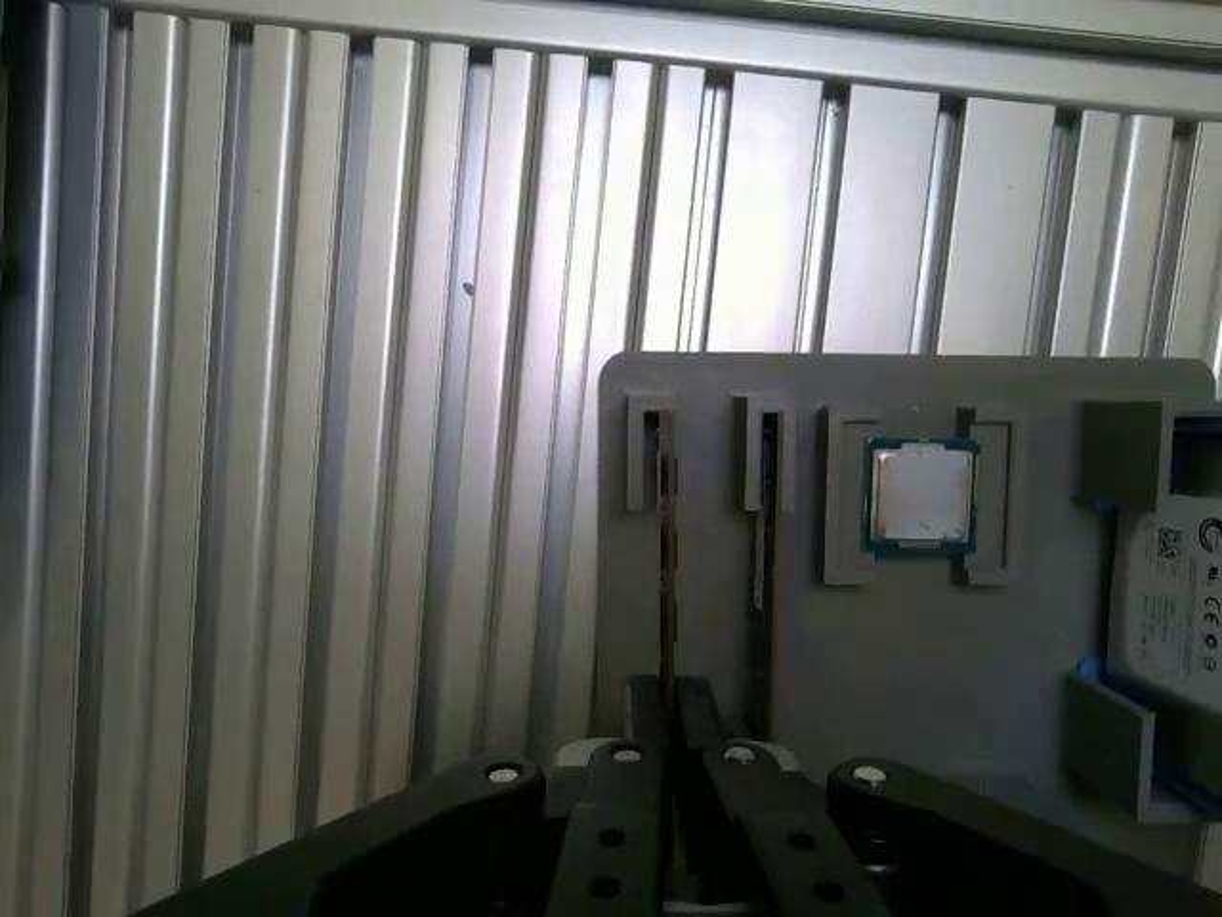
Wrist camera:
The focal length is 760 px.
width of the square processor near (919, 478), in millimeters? 35 mm
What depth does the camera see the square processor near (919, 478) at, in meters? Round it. 0.24 m
